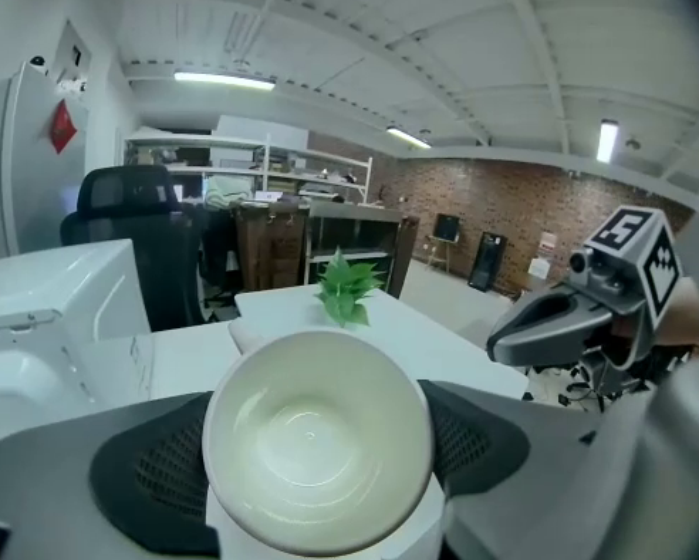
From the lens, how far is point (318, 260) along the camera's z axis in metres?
1.19

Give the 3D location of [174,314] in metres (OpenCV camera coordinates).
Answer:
(-0.651, 0.131, 0.638)

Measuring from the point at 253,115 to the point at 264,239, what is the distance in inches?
130.40

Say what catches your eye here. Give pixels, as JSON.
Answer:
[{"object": "cup", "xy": [317, 435]}]

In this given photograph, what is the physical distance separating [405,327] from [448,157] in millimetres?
4958

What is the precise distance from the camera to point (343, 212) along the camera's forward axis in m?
1.15

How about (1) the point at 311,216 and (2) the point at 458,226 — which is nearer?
(1) the point at 311,216

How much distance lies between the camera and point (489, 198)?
3785 mm

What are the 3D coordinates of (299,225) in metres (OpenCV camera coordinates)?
(-0.247, -0.275, 1.029)

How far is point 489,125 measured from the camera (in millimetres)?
3035

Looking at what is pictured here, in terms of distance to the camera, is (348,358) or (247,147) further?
(247,147)

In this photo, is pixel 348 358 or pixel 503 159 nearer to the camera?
pixel 348 358

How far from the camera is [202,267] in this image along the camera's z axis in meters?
1.55

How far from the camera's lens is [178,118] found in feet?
8.02

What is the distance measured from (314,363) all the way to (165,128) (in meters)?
5.23

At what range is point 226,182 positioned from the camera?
1.18 metres

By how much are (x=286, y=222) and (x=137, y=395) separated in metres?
0.91

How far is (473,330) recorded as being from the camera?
2.40 m
